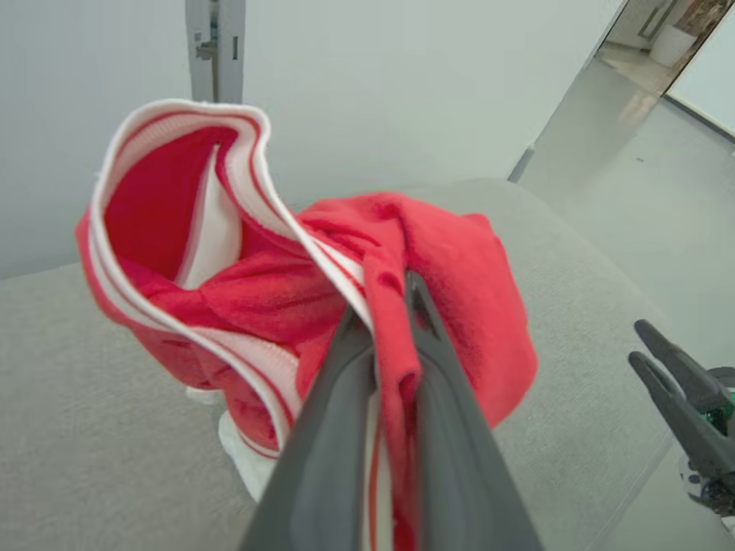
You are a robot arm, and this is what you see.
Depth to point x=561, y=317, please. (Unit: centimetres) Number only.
53.4

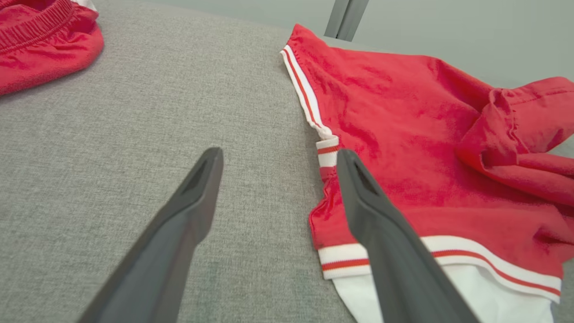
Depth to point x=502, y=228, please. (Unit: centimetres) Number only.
19.7

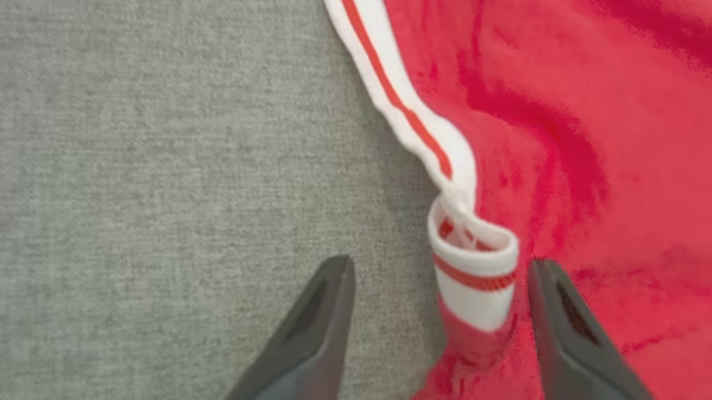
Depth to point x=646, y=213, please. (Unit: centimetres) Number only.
12.8

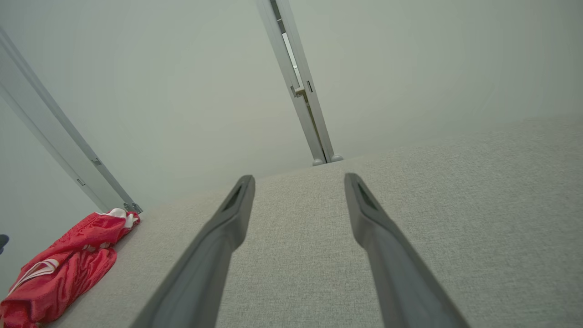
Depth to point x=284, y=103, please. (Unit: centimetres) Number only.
72.4

